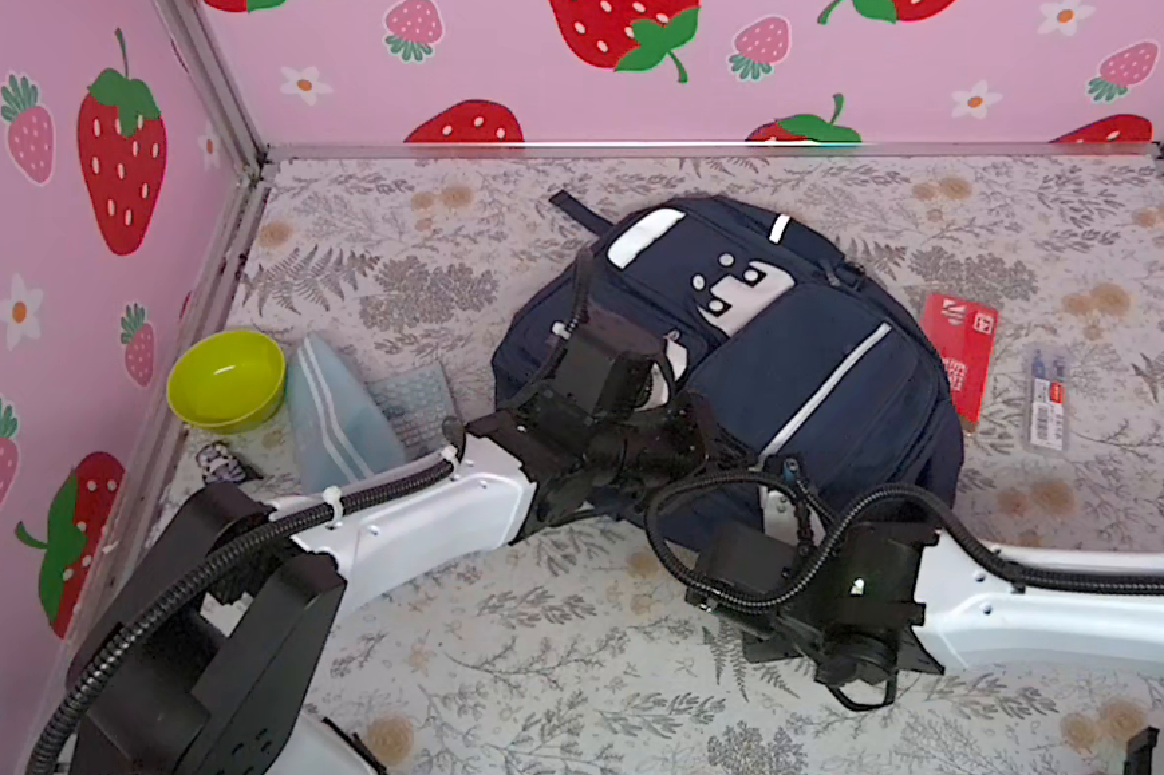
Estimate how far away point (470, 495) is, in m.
0.586
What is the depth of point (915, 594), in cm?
55.1
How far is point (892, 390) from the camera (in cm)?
90.4
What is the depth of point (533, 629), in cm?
86.9
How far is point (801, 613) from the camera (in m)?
0.609
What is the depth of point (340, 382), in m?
0.958
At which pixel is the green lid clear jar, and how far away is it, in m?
(251, 382), 0.978 m
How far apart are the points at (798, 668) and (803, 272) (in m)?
0.400
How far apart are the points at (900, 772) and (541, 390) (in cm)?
43.4
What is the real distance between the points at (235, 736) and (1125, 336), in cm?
94.7
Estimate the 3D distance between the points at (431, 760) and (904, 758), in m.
0.387
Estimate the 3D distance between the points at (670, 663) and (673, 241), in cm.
42.9
